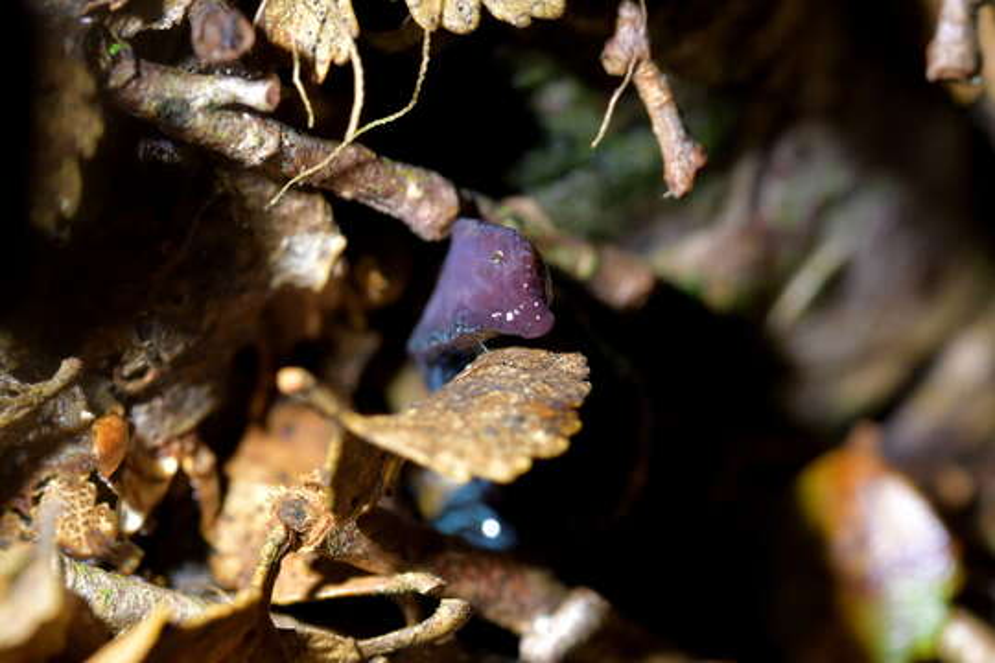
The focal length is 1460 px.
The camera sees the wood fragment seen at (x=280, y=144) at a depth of 7.3 cm.
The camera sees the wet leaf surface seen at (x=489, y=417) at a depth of 6.4 cm.
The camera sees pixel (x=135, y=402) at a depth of 7.9 cm.
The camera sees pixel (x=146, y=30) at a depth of 7.0 cm.
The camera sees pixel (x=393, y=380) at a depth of 9.3 cm.
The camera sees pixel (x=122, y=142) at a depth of 7.1 cm.
